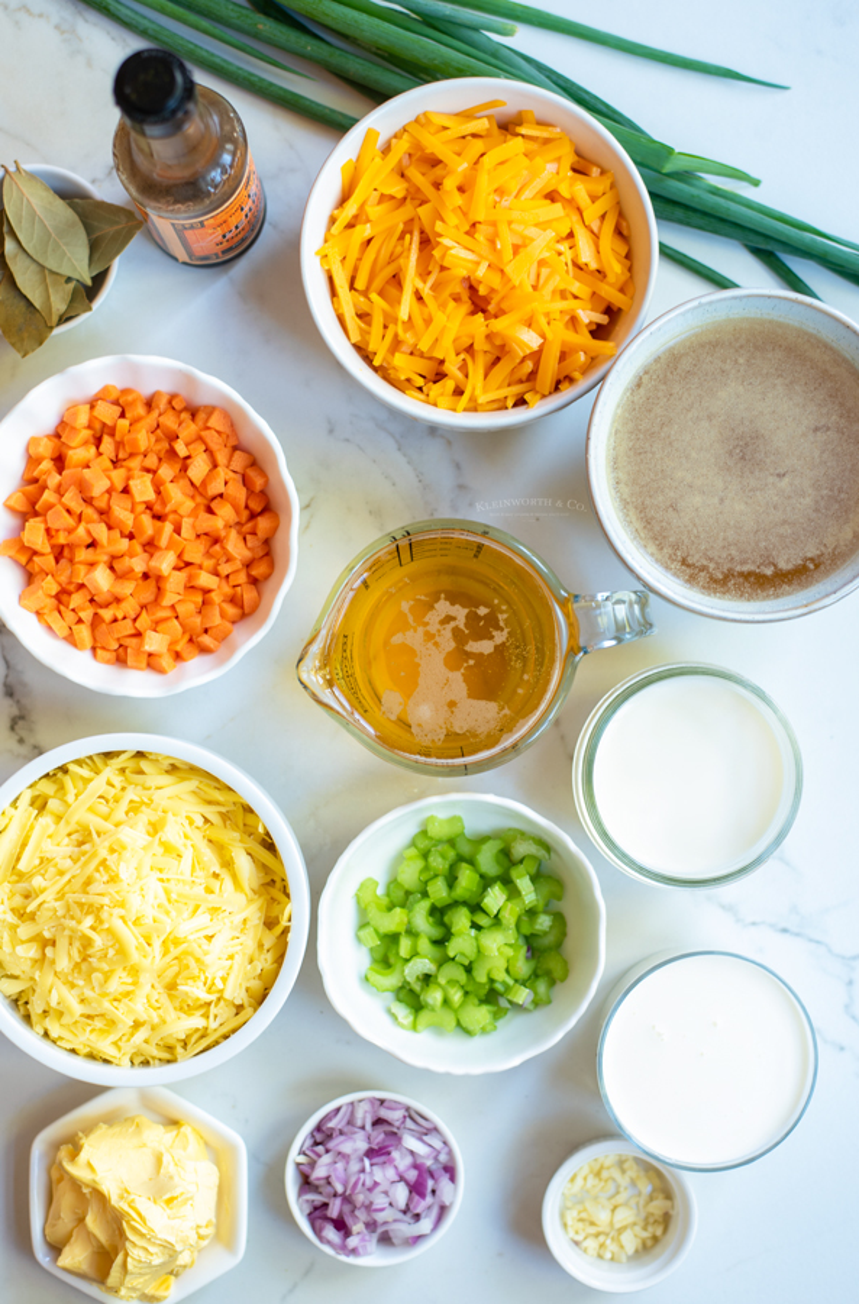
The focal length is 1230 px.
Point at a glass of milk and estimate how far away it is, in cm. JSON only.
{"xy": [688, 775], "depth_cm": 55.1}
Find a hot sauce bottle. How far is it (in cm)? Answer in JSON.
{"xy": [186, 160], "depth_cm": 45.6}
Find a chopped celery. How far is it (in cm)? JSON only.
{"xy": [464, 929], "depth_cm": 54.0}
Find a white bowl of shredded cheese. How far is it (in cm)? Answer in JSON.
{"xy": [459, 103], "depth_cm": 50.9}
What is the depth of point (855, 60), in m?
0.561
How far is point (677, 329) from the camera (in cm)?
48.3
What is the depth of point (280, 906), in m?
0.535
